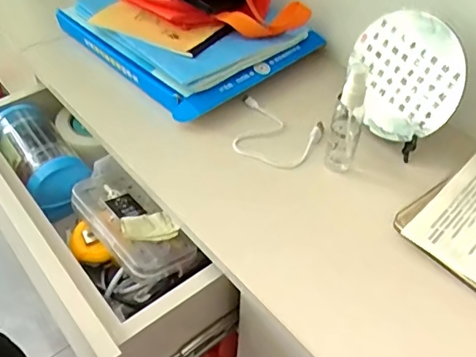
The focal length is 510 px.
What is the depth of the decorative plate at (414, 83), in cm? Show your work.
Endpoints: (406, 9), (406, 141)
Real size ~ 14.6 cm
Size in pixels = 141 - 9 = 132 px
Distance = focal length * real size / size in pixels = 510 * 14.6 / 132 = 56.4 cm
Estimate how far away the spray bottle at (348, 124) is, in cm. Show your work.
Endpoints: (358, 62), (337, 172)
Real size ~ 11.7 cm
Size in pixels = sqrt((358 - 337)**2 + (172 - 62)**2) = 112 px
Distance = focal length * real size / size in pixels = 510 * 11.7 / 112 = 53.3 cm
